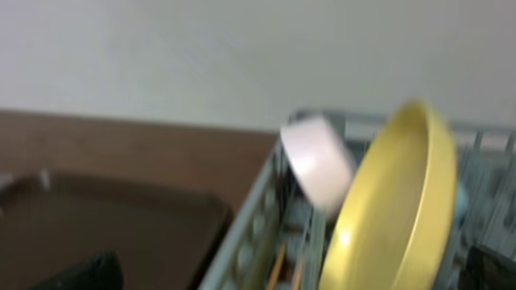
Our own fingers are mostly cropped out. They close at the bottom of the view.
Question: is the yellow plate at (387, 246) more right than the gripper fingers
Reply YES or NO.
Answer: YES

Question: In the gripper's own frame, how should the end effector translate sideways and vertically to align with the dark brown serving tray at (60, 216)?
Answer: left 27.0 centimetres, then down 17.0 centimetres

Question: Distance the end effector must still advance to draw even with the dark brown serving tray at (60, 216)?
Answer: about 26.4 centimetres

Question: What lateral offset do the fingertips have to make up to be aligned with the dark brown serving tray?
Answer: left 27.0 centimetres

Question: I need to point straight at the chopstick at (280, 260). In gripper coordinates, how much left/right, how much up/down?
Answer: left 0.6 centimetres, then down 16.6 centimetres

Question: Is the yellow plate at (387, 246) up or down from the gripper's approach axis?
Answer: down

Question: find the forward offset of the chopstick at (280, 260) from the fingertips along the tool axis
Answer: about 19.0 centimetres

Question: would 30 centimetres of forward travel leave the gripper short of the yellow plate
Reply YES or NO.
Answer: NO

